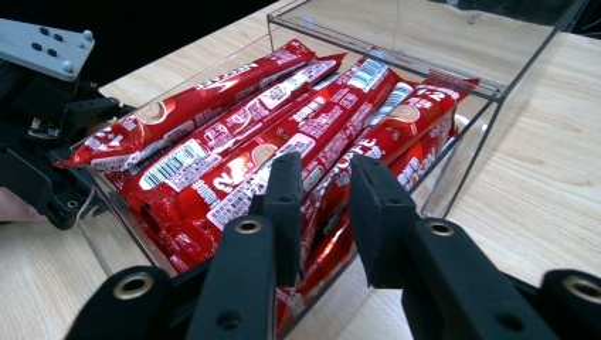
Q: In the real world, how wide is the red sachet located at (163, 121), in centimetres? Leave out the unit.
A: 1.9
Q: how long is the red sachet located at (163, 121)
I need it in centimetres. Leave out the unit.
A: 14.3
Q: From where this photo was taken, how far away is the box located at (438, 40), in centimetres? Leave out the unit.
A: 31.8
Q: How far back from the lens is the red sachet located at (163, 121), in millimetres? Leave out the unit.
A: 149
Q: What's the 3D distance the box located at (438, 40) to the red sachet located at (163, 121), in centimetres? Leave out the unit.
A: 29.2
